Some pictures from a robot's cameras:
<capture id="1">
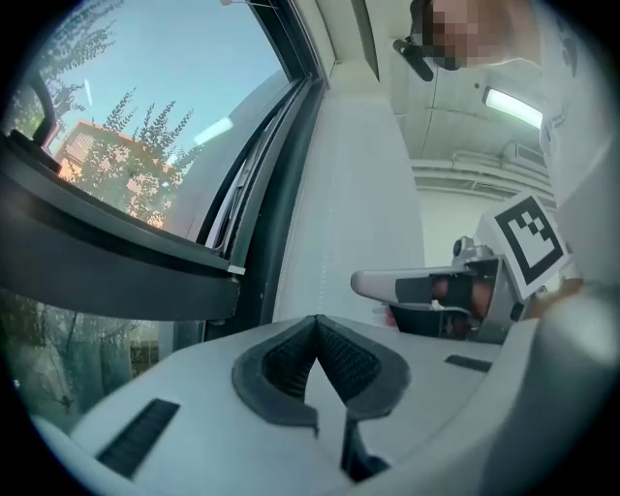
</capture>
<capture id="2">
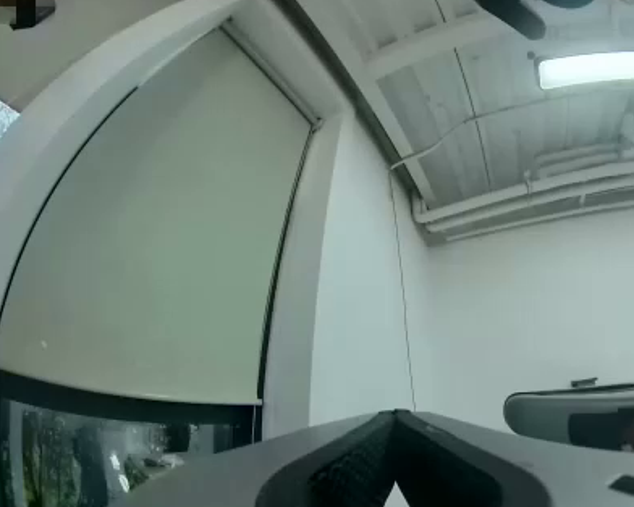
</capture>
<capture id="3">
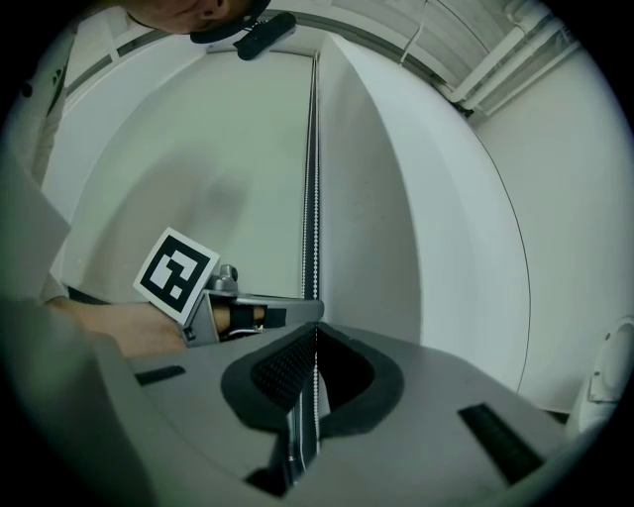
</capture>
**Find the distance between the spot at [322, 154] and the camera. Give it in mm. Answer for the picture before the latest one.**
approximately 1180 millimeters

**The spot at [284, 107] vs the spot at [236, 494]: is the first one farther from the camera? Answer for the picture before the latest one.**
yep

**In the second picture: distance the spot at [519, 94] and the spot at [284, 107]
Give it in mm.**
approximately 1458 millimeters

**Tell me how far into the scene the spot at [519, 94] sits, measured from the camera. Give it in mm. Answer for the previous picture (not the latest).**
approximately 1131 millimeters

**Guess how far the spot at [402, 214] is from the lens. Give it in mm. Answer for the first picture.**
approximately 207 millimeters

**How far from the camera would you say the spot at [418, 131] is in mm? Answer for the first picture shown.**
approximately 1171 millimeters

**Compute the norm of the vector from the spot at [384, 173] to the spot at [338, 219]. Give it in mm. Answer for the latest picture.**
approximately 113 millimeters

